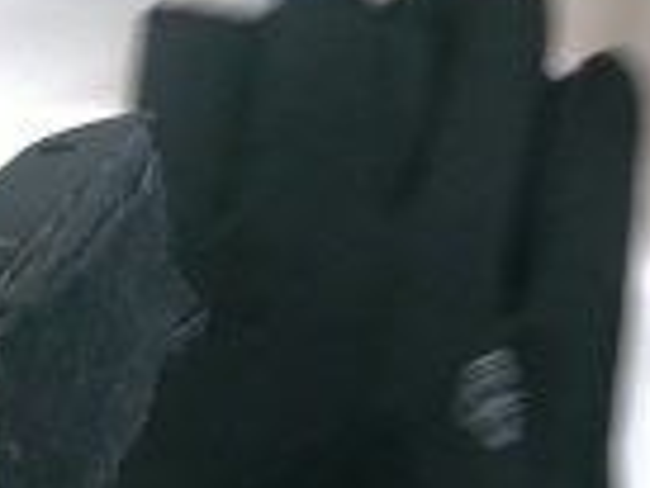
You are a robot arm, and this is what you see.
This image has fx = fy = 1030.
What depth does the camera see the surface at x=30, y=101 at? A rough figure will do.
10 inches.
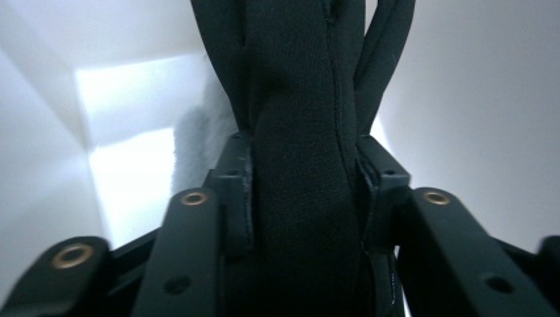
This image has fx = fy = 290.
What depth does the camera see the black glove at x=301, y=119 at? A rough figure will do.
3 inches.
